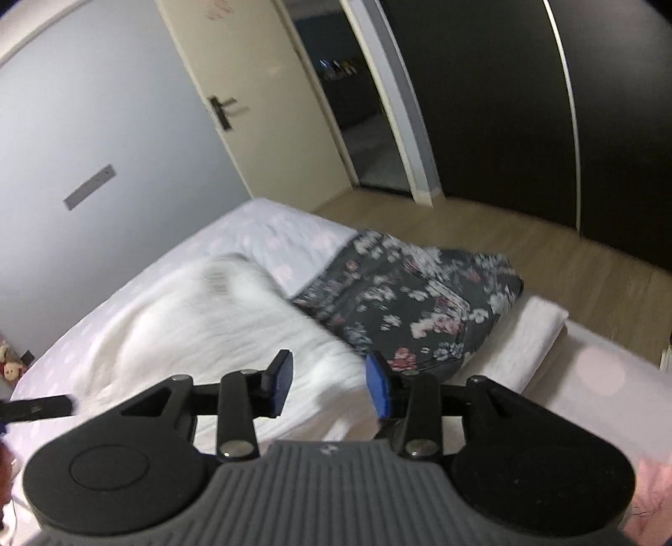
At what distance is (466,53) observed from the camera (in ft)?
2.93

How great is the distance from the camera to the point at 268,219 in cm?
104.0

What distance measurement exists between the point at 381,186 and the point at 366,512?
217.2 cm

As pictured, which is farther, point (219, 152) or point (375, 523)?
point (219, 152)

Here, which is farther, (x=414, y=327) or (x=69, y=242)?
(x=69, y=242)

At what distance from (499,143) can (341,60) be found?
3.32 meters

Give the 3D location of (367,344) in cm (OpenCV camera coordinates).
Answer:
(3.5, 6.5, 27.3)

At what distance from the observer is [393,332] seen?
27.2 centimetres

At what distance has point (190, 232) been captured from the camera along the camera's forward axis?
5.803ft

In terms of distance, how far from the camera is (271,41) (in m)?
1.49

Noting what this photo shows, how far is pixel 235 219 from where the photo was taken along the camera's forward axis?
1.19 metres

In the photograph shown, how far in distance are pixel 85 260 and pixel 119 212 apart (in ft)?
1.32

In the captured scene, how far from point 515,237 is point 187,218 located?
1.78m

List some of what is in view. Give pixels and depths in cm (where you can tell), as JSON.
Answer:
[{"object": "folded dark floral garment", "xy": [420, 294], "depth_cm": 29.9}, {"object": "doorway", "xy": [361, 118], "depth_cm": 374.7}, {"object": "blurred white garment", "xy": [202, 319]}]

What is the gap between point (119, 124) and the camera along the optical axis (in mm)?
1340

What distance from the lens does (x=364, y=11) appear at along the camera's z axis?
3.333 ft

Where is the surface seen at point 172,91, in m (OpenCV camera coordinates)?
(-0.910, -1.051, 1.389)

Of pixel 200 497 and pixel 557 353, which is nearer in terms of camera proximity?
pixel 200 497
